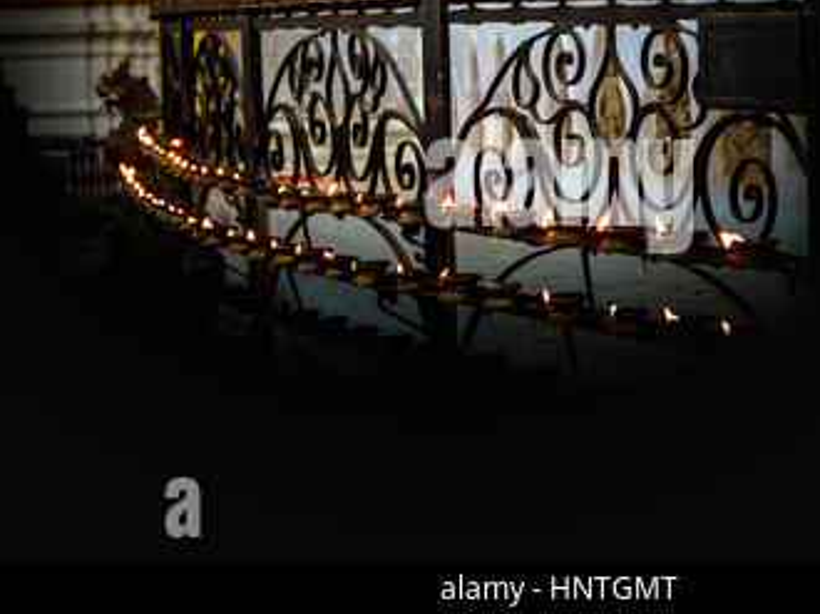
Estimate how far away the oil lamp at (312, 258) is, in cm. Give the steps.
Opposite edges: (297, 258), (334, 258)
Actual span ≈ 15.2 cm
Apparent span = 334 − 297 = 37 px
Focal length ≈ 1240 px
Distance from the camera = focal length × actual span / apparent span = 1240 × 15.2 / 37 = 509.4 cm
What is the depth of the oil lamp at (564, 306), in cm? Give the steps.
Opposite edges: (540, 304), (588, 308)
Actual span ≈ 15.8 cm
Apparent span = √((588 − 540)² + (308 − 304)²) = 48 px
Distance from the camera = focal length × actual span / apparent span = 1240 × 15.8 / 48 = 408.2 cm
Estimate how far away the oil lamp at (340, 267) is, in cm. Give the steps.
Opposite edges: (323, 264), (357, 268)
Actual span ≈ 13.9 cm
Apparent span = √((357 − 323)² + (268 − 264)²) = 34 px
Distance from the camera = focal length × actual span / apparent span = 1240 × 13.9 / 34 = 506.9 cm
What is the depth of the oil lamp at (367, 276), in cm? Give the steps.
Opposite edges: (351, 274), (387, 274)
Actual span ≈ 13.9 cm
Apparent span = 387 − 351 = 36 px
Distance from the camera = focal length × actual span / apparent span = 1240 × 13.9 / 36 = 478.8 cm
